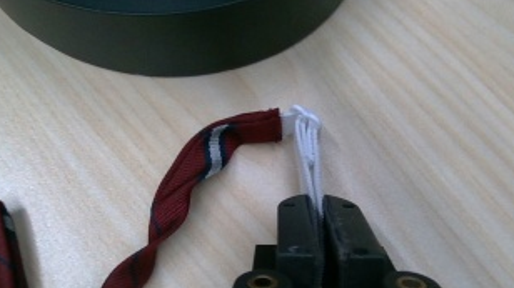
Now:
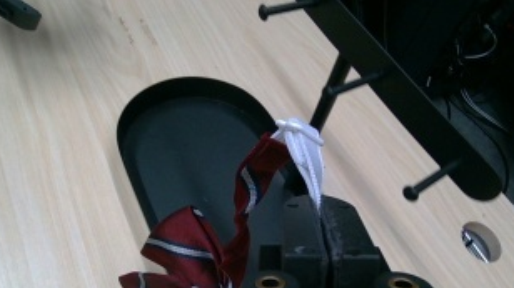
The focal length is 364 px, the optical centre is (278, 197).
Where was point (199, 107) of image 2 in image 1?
out of view
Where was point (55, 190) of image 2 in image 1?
out of view
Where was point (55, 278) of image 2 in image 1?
out of view
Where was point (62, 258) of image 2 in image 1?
out of view
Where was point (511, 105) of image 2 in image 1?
out of view
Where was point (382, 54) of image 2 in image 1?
out of view
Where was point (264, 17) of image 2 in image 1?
out of view
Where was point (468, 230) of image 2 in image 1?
out of view
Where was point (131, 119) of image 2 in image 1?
out of view
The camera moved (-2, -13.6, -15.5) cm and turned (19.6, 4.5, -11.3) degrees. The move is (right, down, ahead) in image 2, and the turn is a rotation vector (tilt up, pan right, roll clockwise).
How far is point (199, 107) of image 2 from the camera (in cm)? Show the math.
Match in image 1: out of view, so can't triangulate
Estimated depth ≈ 40.3 cm
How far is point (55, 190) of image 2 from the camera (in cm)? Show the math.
Match in image 1: out of view, so can't triangulate
Estimated depth ≈ 32.0 cm
